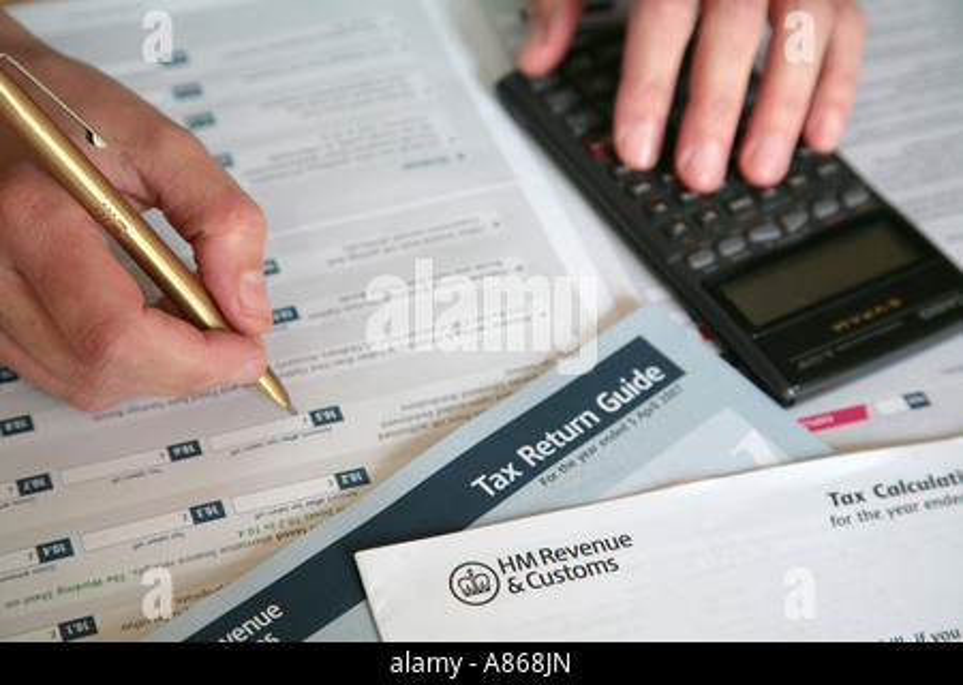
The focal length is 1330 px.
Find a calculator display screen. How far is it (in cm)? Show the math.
Position in the image: (818, 272)
Opposite edges: (732, 305), (908, 240)
Apparent size = √((908 - 732)² + (305 - 240)²) = 188 px
Actual size ≈ 5.2 cm
Depth = focal length · actual size / apparent size = 1330 · 5.2 / 188 = 36.8 cm
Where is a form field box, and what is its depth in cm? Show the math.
Position in the image: (153, 527)
Opposite edges: (82, 542), (223, 508)
Apparent size = √((223 - 82)² + (542 - 508)²) = 145 px
Actual size ≈ 3.6 cm
Depth = focal length · actual size / apparent size = 1330 · 3.6 / 145 = 33.0 cm
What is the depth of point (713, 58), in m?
0.39
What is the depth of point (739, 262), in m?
0.37
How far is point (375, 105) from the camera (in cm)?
41.8
